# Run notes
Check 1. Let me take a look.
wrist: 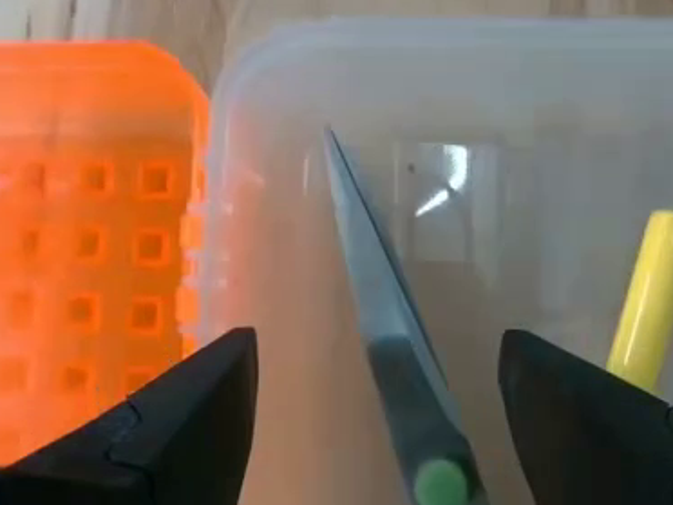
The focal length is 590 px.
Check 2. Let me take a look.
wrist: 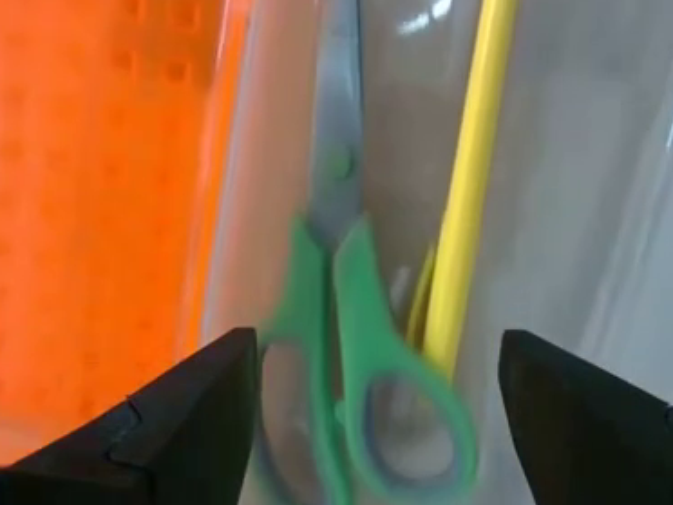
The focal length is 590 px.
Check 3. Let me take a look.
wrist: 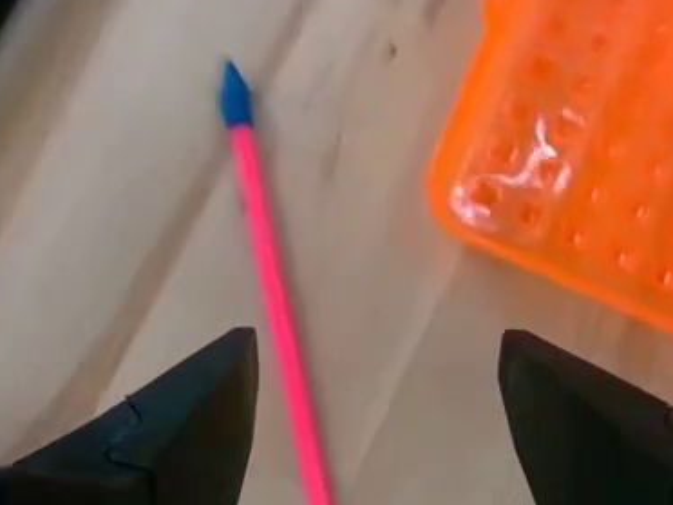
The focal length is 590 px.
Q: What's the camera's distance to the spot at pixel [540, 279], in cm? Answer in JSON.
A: {"answer_cm": 20.4}
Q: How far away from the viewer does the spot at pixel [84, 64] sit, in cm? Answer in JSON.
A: {"answer_cm": 21.2}
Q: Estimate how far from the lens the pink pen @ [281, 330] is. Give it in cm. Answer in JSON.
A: {"answer_cm": 19.8}
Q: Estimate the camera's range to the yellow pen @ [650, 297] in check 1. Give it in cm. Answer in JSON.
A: {"answer_cm": 12.3}
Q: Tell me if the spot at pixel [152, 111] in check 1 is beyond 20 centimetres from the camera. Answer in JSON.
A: {"answer": false}
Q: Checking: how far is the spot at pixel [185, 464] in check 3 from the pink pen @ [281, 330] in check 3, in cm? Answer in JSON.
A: {"answer_cm": 13.0}
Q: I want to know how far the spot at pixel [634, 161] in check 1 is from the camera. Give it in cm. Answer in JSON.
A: {"answer_cm": 13.0}
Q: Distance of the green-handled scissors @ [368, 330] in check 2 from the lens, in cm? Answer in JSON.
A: {"answer_cm": 17.4}
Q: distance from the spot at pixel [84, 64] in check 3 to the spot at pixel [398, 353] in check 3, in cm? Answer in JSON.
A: {"answer_cm": 15.3}
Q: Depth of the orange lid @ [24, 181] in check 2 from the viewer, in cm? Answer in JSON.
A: {"answer_cm": 19.0}
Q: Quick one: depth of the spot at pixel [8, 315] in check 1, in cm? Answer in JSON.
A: {"answer_cm": 14.8}
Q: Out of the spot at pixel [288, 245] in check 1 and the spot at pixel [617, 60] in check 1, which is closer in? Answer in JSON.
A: {"answer": "spot at pixel [617, 60] in check 1"}
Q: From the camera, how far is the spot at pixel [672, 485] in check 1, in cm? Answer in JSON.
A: {"answer_cm": 6.1}
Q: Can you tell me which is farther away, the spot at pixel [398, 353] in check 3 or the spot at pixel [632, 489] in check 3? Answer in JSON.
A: {"answer": "spot at pixel [398, 353] in check 3"}
